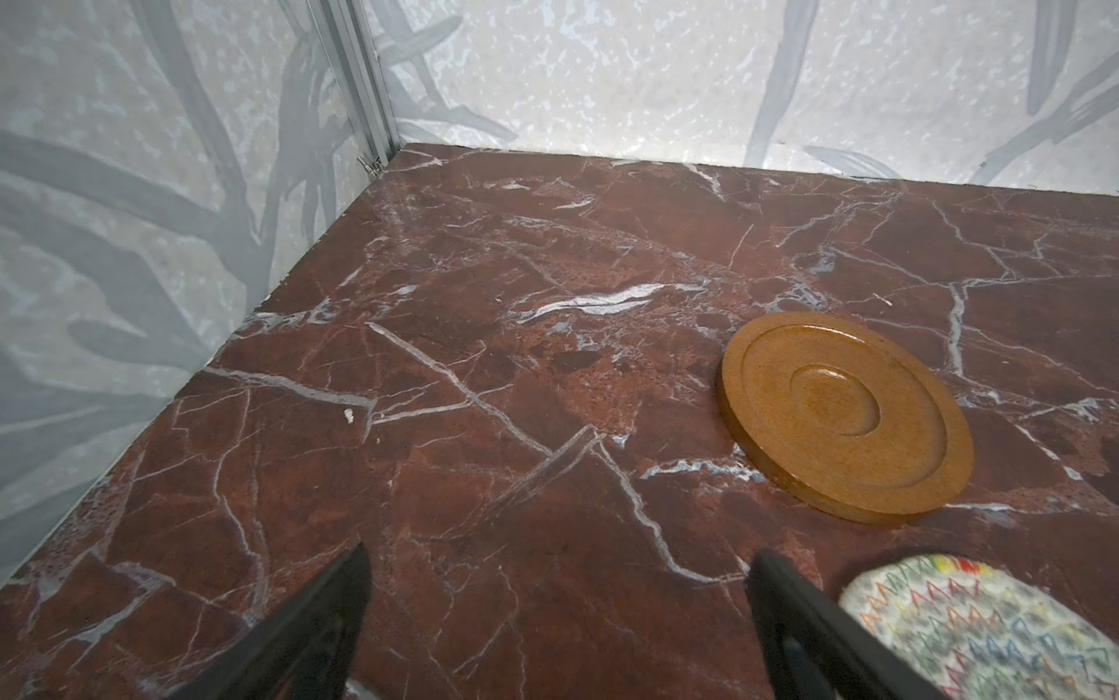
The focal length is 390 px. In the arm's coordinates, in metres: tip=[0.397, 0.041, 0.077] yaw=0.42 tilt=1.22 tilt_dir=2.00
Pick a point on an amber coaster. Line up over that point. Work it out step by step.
Amber coaster: pixel (841, 416)
Going straight down, the gripper lands at: (558, 633)
Offset right in the image: about 0.137 m
Offset up in the image: about 0.079 m
Image right, in the arm's axes = (cos(yaw), sin(yaw)) = (cos(0.42), sin(0.42)) = (0.913, 0.408)
Image up, in the arm's axes = (-sin(yaw), cos(yaw)) = (-0.408, 0.913)
Move = offset right * image right + offset up * image up = 0.137 * (0.913, 0.408) + 0.079 * (-0.408, 0.913) = (0.093, 0.128) m
New position = tip + move = (0.397, 0.041) + (0.093, 0.128) = (0.490, 0.169) m
Distance to move = sqrt(0.093^2 + 0.128^2) = 0.158 m
Lined up before the move (within 0.02 m)? 0.158 >= 0.02, so no
